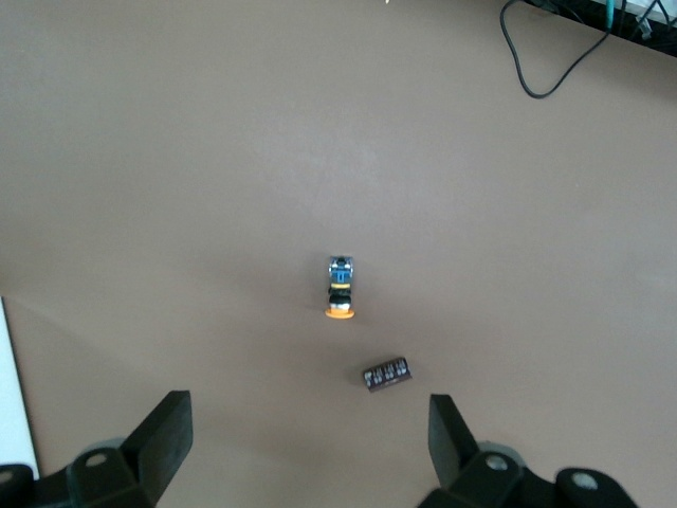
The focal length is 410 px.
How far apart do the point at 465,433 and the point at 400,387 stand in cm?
47.5

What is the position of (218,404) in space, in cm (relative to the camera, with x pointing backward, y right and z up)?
(-57.8, -17.4, -21.1)

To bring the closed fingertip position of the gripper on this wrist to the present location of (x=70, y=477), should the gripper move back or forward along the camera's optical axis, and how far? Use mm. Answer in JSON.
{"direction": "back", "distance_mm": 62}

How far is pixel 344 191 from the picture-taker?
0.553 metres

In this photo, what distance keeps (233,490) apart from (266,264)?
1.095 feet

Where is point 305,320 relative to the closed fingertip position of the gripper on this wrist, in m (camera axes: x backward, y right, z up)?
(-0.404, -0.039, -0.029)

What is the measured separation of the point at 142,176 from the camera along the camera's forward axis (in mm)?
553

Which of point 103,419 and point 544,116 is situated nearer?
point 544,116

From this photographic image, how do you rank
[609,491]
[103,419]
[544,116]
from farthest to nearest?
[103,419], [544,116], [609,491]

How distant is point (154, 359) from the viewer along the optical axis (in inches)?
22.57

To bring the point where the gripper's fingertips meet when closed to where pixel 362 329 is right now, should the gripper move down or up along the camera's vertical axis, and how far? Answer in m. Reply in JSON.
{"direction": "down", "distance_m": 0.043}

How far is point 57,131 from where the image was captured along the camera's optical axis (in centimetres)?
54.9

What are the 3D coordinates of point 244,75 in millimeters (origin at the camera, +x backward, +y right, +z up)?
(-541, -128, 239)

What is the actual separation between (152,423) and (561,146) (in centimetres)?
58.4

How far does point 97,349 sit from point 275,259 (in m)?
0.284

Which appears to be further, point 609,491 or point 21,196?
point 21,196

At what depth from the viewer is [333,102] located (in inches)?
21.38

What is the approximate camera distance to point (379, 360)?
57.1 centimetres

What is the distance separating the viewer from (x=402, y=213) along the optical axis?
0.554 m

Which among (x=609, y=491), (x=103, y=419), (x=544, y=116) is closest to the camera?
(x=609, y=491)

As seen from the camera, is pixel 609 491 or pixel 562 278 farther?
pixel 562 278

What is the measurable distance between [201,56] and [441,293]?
1.487ft

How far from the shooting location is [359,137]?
54.7 centimetres

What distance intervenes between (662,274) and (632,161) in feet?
0.530

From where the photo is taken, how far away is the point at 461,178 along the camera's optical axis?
55.0cm

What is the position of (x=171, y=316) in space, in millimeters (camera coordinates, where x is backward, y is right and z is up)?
(-568, -236, -85)

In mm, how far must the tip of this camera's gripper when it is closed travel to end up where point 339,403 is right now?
439
